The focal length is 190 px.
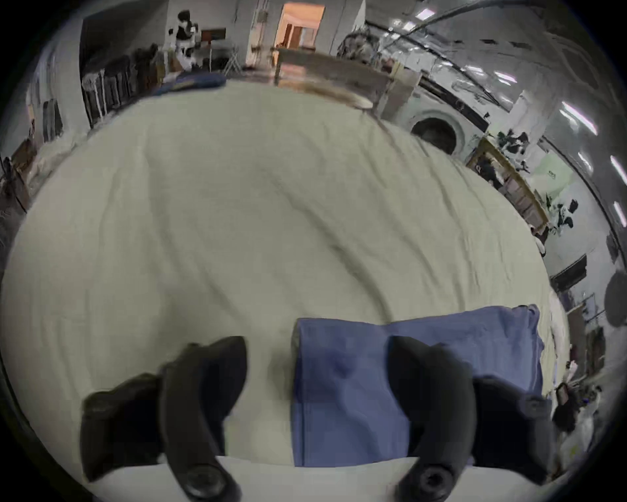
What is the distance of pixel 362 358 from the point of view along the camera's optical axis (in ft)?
0.44

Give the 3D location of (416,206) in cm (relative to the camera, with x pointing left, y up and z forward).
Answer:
(-16.5, 7.1, 26.7)

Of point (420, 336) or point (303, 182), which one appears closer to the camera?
point (420, 336)

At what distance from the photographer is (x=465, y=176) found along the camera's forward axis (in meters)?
0.47

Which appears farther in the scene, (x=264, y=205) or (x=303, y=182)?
(x=303, y=182)

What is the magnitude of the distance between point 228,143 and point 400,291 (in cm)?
29.8

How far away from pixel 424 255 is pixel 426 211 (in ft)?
0.33

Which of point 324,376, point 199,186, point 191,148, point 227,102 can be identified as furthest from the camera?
point 227,102

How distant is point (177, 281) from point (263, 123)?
0.998ft

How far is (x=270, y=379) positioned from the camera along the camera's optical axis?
11.5 centimetres

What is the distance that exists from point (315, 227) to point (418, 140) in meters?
0.59

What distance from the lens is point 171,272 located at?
13.0 centimetres

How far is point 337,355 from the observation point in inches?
5.22

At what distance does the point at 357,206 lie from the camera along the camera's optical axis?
225 millimetres

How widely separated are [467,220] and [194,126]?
1.820ft

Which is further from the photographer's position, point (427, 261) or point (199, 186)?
point (427, 261)

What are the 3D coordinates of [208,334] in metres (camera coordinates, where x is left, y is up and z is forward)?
(0.078, -0.062, 0.118)

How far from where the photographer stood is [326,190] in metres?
0.23

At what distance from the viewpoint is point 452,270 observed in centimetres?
22.1

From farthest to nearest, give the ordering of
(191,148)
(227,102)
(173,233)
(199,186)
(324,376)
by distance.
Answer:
(227,102)
(191,148)
(199,186)
(173,233)
(324,376)

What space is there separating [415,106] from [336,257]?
1.21 metres

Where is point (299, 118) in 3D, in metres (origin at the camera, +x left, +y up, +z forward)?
(0.029, 0.282, 0.335)

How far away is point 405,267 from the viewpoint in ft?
0.65
